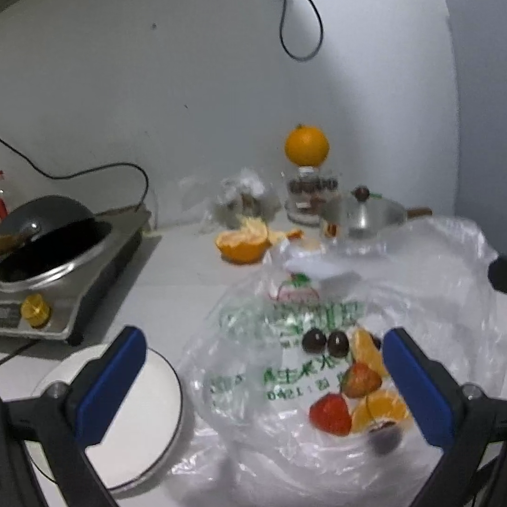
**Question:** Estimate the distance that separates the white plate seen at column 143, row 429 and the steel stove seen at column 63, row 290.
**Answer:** 8.8 inches

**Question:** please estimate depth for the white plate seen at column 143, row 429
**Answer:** 8.2 inches

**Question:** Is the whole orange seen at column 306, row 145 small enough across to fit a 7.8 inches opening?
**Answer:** Yes

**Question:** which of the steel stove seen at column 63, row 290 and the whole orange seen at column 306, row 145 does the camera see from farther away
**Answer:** The whole orange

